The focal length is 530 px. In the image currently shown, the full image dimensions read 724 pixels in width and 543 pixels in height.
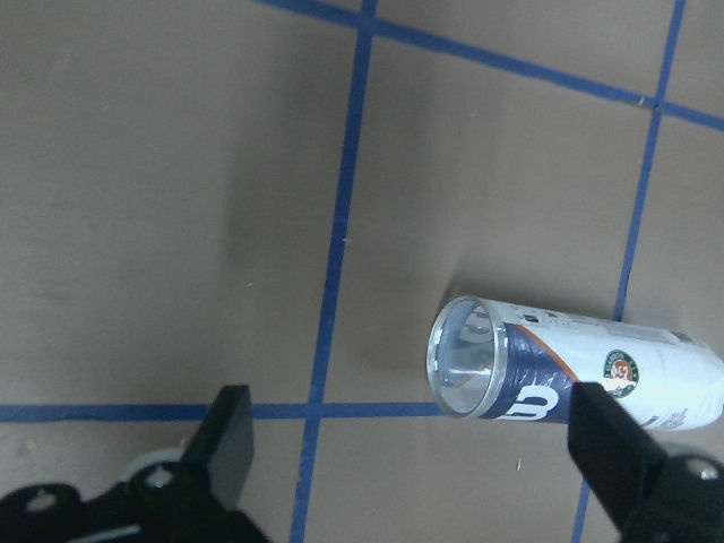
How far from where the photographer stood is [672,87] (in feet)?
1.334

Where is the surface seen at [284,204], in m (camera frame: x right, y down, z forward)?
(-0.051, -0.039, 0.313)

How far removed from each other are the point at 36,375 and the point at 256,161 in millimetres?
164

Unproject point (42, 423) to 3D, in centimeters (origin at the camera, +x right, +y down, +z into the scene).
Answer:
(-17.6, 8.2, 28.3)

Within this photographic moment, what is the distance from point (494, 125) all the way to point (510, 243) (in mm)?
82

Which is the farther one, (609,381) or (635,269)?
(635,269)

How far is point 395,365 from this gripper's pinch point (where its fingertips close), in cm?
19.7

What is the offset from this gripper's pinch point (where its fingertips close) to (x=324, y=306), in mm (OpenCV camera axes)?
(-41, -16, 171)

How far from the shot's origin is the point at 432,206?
348 mm

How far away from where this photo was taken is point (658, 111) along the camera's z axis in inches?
15.94

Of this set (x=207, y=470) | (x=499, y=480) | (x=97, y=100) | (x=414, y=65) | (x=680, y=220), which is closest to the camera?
(x=207, y=470)

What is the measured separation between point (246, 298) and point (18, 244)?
0.118m

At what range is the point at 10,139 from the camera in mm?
261

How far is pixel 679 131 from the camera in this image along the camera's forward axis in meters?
0.415

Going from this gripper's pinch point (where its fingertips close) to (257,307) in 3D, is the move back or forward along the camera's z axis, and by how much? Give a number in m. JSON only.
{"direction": "forward", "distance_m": 0.156}

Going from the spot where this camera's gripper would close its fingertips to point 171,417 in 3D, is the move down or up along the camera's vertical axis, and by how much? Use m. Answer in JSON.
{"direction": "down", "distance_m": 0.047}

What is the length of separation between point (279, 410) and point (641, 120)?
1.106 ft

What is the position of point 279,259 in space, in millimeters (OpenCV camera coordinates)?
(-55, -6, 317)

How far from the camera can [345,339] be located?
1.110 ft

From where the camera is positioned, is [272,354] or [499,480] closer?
[272,354]

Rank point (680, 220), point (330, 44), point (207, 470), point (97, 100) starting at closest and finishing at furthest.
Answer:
point (207, 470), point (97, 100), point (330, 44), point (680, 220)

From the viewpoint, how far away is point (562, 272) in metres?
0.393

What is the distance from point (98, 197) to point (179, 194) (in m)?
0.040

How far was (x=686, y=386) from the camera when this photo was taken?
35.0 cm

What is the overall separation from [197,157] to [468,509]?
0.309m

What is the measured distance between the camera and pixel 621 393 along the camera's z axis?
12.93 inches

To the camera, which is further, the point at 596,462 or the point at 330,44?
the point at 330,44
